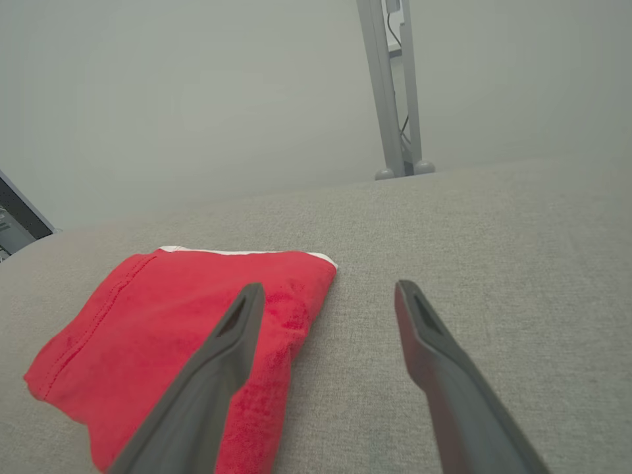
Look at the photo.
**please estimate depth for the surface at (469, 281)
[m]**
0.207 metres

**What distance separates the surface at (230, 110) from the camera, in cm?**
61.7 centimetres

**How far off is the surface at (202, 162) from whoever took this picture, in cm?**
70.5 centimetres

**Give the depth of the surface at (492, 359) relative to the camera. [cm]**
16.4 centimetres

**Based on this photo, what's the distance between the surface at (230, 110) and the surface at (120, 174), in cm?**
34.3 centimetres

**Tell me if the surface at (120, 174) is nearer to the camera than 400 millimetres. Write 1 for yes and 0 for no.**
0

